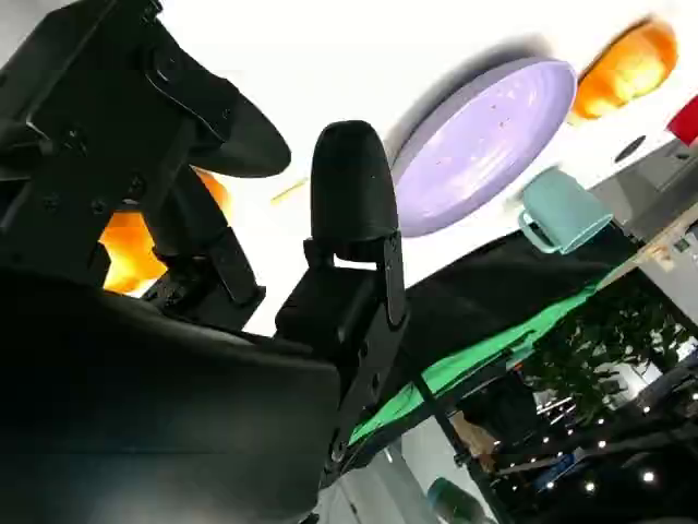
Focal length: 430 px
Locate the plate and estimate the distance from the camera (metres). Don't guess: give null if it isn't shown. 480,143, 0.391 meters
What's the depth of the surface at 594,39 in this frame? I'd say 0.358 meters.
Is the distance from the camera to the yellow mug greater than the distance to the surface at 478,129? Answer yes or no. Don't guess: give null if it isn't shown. null
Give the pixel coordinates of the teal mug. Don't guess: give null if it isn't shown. 562,213
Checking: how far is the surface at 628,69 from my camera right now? Its depth is about 0.372 meters.
